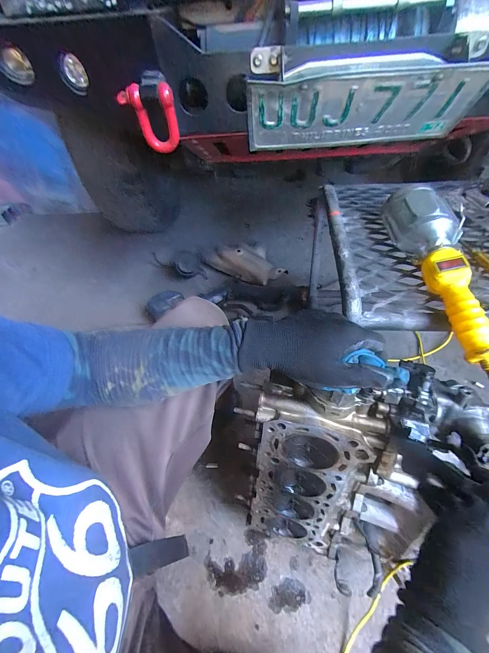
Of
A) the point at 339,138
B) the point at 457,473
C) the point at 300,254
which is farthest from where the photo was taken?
the point at 300,254

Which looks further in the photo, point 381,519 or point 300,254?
point 300,254

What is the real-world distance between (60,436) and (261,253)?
38.37 inches

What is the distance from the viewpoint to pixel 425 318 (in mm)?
366

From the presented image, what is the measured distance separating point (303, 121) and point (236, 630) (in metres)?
0.994

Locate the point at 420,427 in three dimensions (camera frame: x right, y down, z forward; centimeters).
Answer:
(21.1, 12.1, 31.9)

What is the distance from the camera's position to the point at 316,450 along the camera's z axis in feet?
1.249

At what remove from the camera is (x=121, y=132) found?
0.997 metres

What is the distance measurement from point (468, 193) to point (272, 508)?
0.680 meters

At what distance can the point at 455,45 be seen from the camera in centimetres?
40.5

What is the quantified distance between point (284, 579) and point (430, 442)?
501 millimetres

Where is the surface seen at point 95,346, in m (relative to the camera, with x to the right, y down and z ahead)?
(-0.179, 0.024, 0.319)

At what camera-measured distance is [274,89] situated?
44.7cm

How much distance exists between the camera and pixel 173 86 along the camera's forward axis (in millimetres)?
555

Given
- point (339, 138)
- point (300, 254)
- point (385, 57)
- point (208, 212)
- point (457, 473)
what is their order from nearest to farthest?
point (457, 473) < point (385, 57) < point (339, 138) < point (300, 254) < point (208, 212)

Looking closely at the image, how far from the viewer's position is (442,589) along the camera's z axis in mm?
205

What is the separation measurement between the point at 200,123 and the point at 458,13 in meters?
0.463

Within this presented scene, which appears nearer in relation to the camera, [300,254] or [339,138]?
[339,138]

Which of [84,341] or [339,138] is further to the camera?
[339,138]

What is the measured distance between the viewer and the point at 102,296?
1.407 metres

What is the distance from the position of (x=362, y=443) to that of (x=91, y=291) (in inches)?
58.36

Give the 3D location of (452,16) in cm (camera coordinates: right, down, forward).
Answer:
(32.6, -48.6, 41.7)

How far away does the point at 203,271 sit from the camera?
122.0 centimetres
